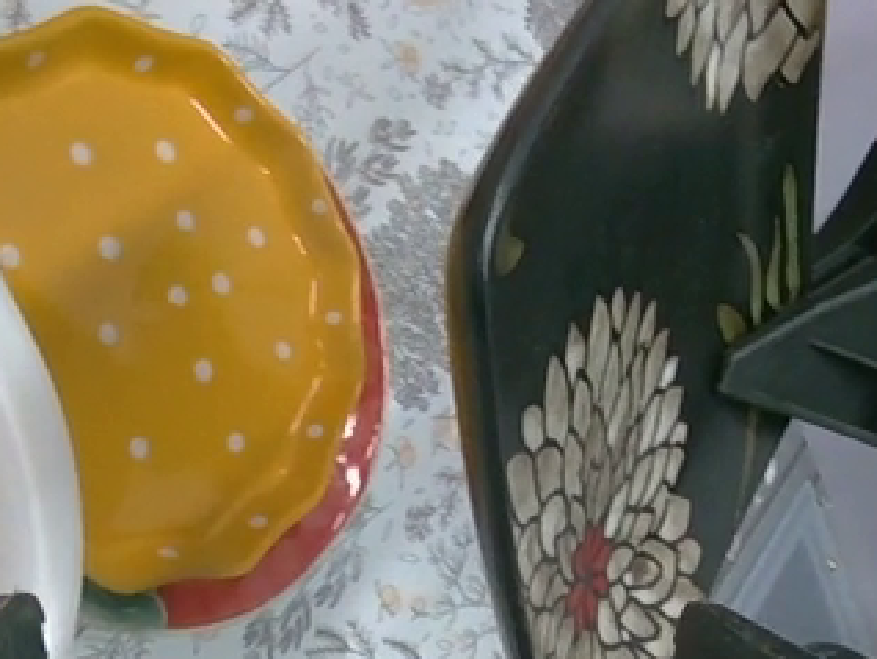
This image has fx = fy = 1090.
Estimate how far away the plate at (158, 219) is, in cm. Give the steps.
Physical span: about 19.4 cm
Opposite edges: (80, 8), (270, 546)
Apparent span = sqrt((270 - 80)^2 + (546 - 8)^2) = 571 px
Depth = focal length * physical span / apparent span = 1090 * 19.4 / 571 = 37.0 cm
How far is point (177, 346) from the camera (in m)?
0.39
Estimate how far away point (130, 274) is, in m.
0.38
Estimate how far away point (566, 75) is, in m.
0.19
